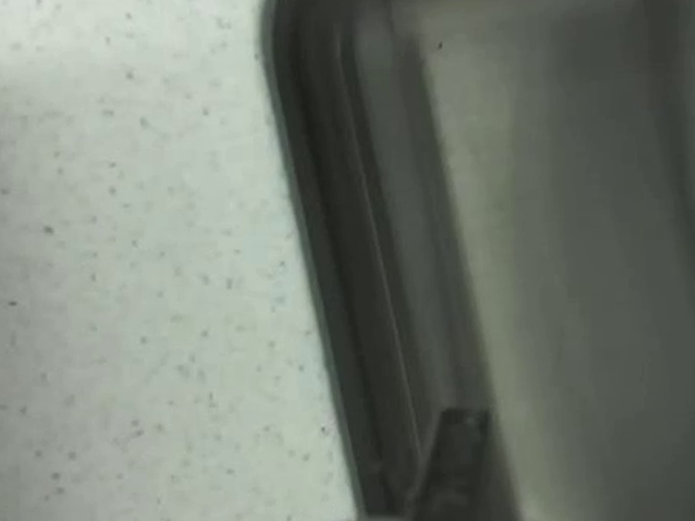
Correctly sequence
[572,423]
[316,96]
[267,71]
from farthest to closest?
[572,423], [316,96], [267,71]

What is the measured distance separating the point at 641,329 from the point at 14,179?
0.247 m

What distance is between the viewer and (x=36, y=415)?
0.332m

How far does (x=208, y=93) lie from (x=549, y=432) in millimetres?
218

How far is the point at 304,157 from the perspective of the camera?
1.099 feet

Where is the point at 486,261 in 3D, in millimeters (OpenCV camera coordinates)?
(55, 0, 452)

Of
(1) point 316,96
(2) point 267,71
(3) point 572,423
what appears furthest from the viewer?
(3) point 572,423

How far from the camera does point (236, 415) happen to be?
322mm

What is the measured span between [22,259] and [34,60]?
5.3 centimetres

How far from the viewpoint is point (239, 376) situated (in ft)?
1.053

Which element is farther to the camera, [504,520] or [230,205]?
[504,520]

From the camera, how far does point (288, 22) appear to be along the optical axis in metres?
0.339

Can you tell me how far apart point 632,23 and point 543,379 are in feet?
0.484

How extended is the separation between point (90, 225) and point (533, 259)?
7.53 inches

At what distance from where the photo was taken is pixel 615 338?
454 mm

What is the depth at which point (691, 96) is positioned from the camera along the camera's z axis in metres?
0.439

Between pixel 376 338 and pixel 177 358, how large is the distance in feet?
0.405

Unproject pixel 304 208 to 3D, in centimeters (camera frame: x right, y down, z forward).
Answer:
(-1.1, -1.4, 32.1)

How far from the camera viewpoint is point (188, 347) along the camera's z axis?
12.71 inches

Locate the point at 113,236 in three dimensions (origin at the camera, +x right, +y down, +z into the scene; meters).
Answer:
(-0.061, -0.006, 0.324)

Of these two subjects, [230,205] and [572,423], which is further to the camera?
[572,423]

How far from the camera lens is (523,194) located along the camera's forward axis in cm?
44.9

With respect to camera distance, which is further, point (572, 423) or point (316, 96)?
point (572, 423)
